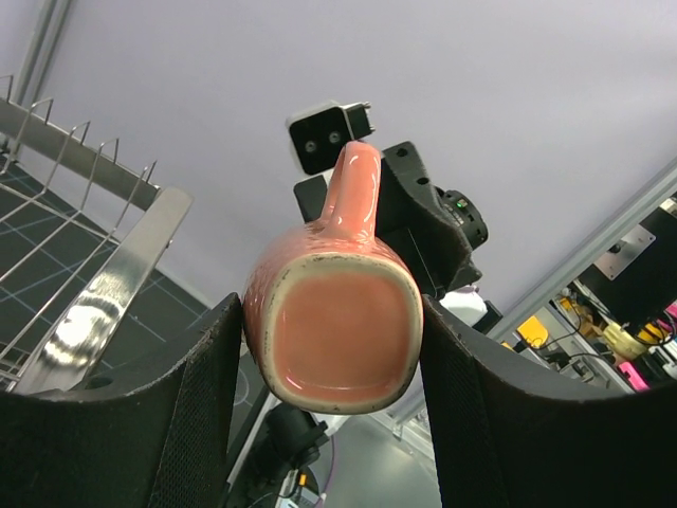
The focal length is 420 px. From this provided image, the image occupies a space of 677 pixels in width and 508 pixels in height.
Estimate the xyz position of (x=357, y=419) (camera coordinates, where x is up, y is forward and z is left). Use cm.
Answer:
(-34.3, 87.0, -3.7)

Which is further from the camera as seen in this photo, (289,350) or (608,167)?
(608,167)

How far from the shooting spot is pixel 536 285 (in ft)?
2.595

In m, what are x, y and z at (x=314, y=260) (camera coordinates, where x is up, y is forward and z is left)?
(-0.001, 0.110, 0.007)

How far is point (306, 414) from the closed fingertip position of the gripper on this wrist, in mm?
486

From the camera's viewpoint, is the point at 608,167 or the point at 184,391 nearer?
the point at 184,391

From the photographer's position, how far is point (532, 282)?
791 millimetres

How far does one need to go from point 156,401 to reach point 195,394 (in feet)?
0.068

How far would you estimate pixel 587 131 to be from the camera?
2.244 ft

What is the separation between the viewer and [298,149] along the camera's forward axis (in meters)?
0.293

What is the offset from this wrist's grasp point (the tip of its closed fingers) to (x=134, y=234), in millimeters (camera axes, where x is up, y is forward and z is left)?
(30, 78, 109)

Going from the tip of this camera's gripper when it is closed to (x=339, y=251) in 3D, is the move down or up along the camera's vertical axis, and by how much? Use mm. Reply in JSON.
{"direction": "up", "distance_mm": 20}

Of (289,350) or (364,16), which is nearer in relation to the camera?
(289,350)

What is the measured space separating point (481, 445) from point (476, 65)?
71.3 cm

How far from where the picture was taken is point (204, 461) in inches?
3.97

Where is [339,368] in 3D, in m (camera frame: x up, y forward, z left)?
(-0.031, 0.115, 0.000)

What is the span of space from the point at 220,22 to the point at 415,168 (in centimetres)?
63.2

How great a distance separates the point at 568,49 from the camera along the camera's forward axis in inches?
25.38

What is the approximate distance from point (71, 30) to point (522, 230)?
2.984ft

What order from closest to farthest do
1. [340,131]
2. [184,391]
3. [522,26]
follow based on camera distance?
[184,391], [340,131], [522,26]

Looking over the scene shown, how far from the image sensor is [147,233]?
235mm

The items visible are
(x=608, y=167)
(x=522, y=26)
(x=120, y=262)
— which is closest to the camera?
(x=120, y=262)

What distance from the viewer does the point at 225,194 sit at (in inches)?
32.57

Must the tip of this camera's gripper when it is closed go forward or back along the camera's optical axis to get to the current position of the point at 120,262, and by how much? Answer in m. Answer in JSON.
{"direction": "forward", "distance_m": 0.055}

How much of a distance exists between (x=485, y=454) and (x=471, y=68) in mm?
713

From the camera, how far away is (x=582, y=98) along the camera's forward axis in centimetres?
66.8

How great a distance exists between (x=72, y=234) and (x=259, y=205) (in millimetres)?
350
